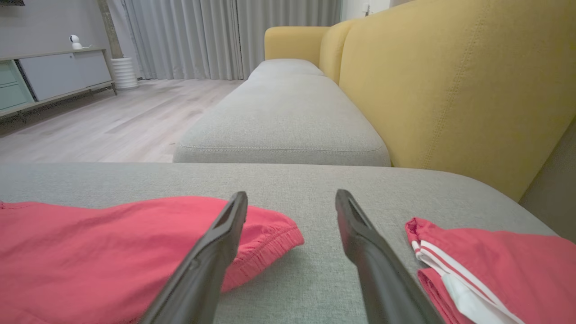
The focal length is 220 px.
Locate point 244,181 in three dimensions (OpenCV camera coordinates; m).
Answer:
(-0.064, 0.002, 0.319)

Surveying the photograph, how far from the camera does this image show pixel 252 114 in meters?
0.631

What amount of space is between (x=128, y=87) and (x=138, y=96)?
1.696ft

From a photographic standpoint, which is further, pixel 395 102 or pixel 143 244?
pixel 395 102

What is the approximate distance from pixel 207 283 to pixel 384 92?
2.437 feet

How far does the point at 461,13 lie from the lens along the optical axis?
0.382 metres

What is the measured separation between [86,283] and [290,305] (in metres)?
0.148

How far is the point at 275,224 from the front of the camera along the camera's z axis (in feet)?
0.618

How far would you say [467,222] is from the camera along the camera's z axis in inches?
10.09

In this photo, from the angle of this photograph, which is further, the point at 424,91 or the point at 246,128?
the point at 246,128

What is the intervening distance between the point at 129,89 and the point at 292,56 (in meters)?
2.114

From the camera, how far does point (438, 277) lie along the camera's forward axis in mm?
177

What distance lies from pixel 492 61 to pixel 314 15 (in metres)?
3.235

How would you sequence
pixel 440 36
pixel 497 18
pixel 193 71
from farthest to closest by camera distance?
pixel 193 71
pixel 440 36
pixel 497 18

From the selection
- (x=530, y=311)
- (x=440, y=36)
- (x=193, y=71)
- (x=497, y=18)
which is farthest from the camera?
(x=193, y=71)

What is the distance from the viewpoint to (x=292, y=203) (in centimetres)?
27.1

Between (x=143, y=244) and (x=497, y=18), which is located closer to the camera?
(x=143, y=244)

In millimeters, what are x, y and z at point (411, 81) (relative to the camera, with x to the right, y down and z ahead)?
(294, -236, 524)

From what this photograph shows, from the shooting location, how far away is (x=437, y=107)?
44.7cm

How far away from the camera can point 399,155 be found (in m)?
0.563

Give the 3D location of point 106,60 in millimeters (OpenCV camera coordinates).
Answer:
(-1971, -1293, 2323)

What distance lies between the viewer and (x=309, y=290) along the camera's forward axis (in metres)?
0.178

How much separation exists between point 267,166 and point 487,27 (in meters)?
0.441
